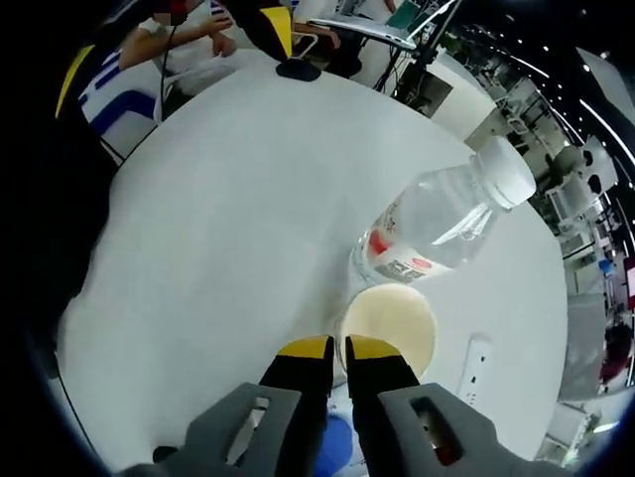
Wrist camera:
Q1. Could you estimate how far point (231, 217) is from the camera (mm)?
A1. 208 mm

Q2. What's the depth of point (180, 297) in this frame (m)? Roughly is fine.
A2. 0.16 m

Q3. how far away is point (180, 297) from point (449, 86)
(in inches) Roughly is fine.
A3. 82 in

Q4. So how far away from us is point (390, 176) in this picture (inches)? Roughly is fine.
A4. 12 in

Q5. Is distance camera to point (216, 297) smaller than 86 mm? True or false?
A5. false

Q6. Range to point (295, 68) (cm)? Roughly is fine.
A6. 34 cm

